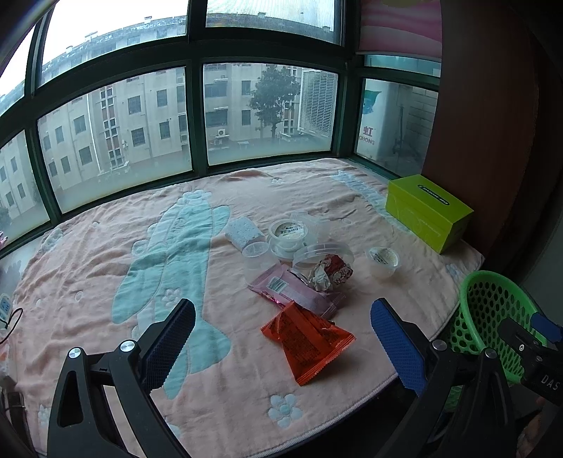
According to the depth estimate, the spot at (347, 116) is 80.6 cm from the camera.
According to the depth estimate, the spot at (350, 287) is 33.6 cm from the camera.
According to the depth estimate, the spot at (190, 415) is 17.1 cm from the camera.
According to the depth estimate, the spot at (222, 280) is 34.6 cm from the camera.
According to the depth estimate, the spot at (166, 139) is 59.3 cm from the camera.
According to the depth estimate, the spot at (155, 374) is 6.1 cm from the camera.
